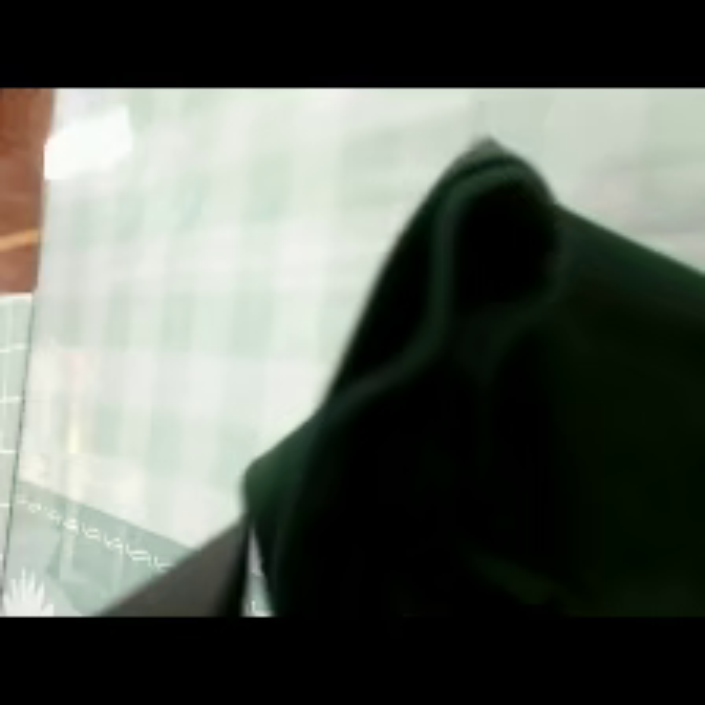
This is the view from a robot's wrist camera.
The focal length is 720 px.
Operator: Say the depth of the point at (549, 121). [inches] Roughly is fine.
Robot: 11
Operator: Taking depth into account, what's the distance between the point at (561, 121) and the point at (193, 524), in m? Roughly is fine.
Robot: 0.29
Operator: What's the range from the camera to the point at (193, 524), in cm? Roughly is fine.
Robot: 43
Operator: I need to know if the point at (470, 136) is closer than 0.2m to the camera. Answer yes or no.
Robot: No
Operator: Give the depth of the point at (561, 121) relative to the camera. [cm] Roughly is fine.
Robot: 27
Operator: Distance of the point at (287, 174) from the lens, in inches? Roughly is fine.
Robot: 15
